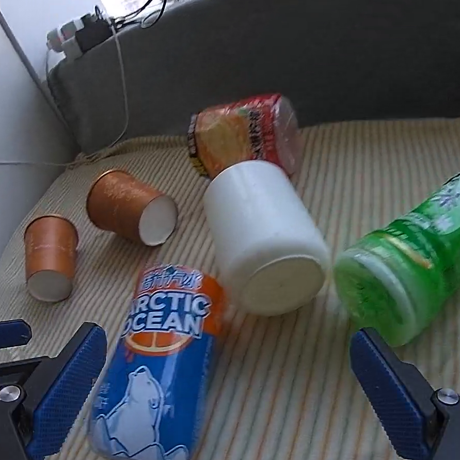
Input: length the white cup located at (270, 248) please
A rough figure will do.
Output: The overall length of the white cup located at (270, 248) works out to 11 centimeters.
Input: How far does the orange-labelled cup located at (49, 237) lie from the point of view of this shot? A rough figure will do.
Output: The z-distance from the camera to the orange-labelled cup located at (49, 237) is 30 centimeters.
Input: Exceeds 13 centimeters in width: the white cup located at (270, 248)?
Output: No.
